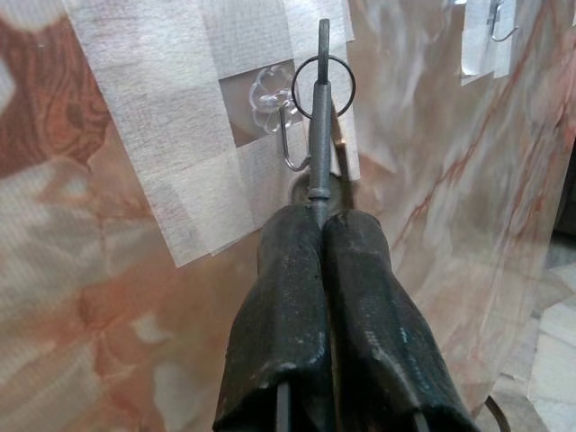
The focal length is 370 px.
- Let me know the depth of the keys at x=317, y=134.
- Approx. 12.1 centimetres.
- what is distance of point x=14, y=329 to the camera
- Approx. 9.6 centimetres.
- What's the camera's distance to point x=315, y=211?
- Approx. 11.1 centimetres.
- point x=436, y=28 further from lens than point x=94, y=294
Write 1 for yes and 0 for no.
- 1
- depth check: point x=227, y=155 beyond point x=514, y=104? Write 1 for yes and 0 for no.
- 0
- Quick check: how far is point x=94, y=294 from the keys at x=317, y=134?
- Approx. 8.5 centimetres.
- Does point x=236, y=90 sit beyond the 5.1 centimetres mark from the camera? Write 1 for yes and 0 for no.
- 1
